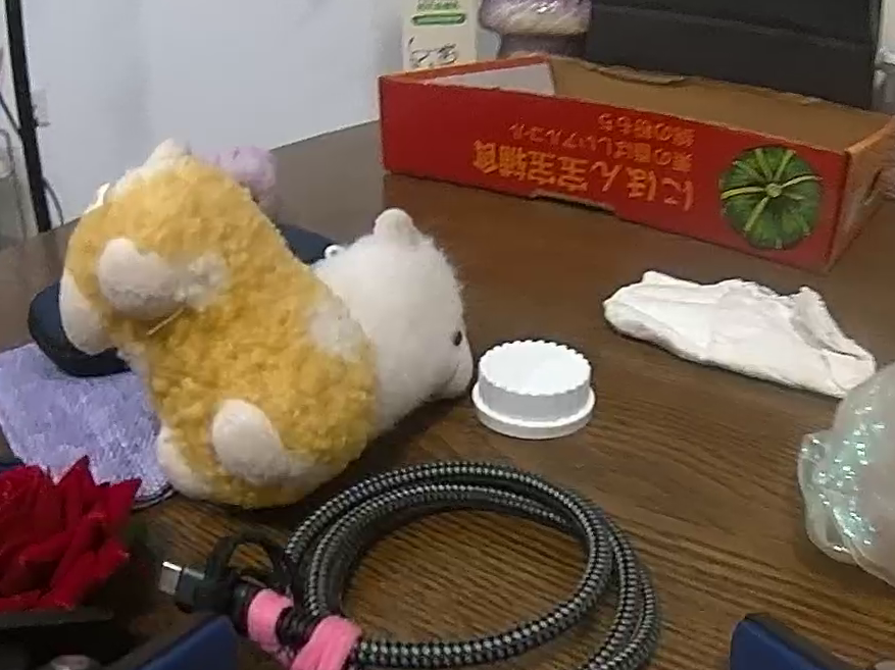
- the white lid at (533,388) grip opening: 4 centimeters
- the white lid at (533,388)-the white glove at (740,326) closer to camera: The white lid
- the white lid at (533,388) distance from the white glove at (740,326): 11 centimeters
